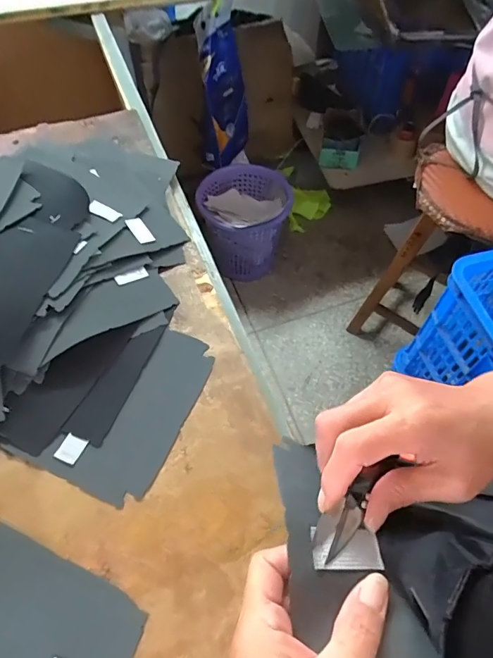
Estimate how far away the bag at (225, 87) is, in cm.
135.0
